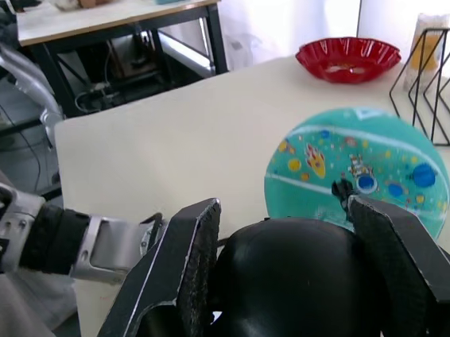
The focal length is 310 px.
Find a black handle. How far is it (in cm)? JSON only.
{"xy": [294, 298], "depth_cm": 6.7}
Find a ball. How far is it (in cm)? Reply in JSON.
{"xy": [382, 155], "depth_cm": 25.4}
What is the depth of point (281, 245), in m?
0.076
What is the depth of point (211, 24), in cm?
144.6
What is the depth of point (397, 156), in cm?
25.2
